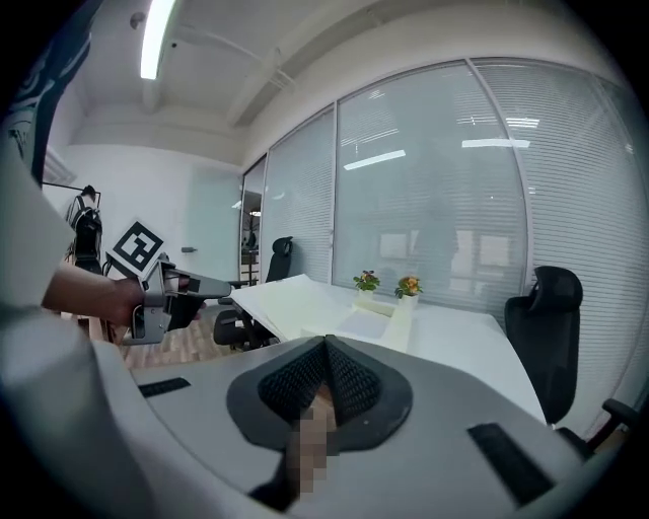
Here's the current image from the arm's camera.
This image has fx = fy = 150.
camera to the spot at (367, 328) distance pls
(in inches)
17.5 inches

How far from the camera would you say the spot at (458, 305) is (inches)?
22.5 inches

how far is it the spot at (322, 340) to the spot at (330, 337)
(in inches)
0.2 inches

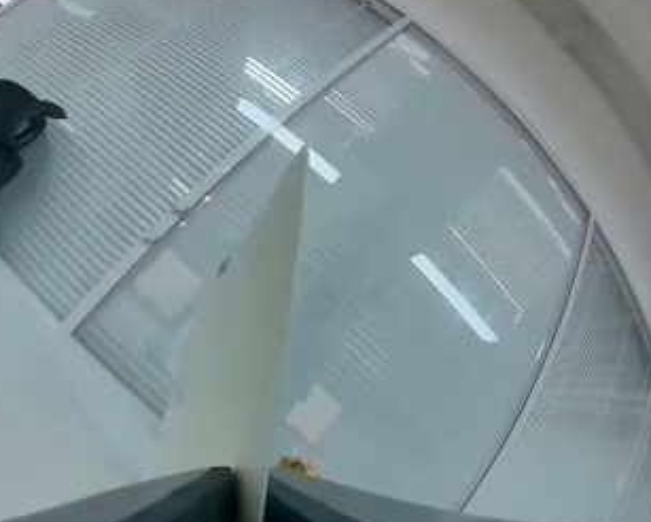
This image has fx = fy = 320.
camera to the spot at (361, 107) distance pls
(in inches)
37.1 inches

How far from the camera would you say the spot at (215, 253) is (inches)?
26.7 inches

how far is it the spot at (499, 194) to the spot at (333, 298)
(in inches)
28.1 inches

